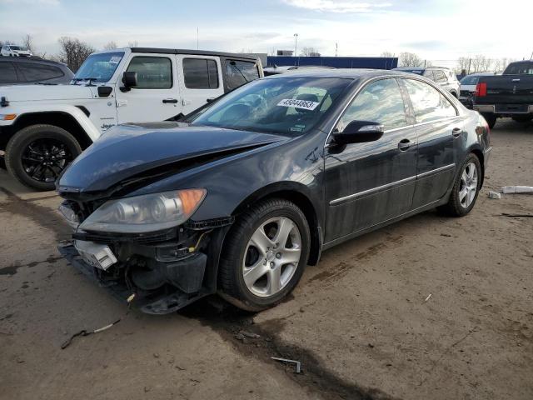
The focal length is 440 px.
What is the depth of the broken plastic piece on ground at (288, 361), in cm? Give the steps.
Edge pixels: (271, 356), (300, 373)
Actual size ≈ 18.6 cm
Size in the image = √((300 − 271)² + (373 − 356)²) = 34 px
Distance from the camera = focal length × actual size / size in the image = 440 × 18.6 / 34 = 240.7 cm
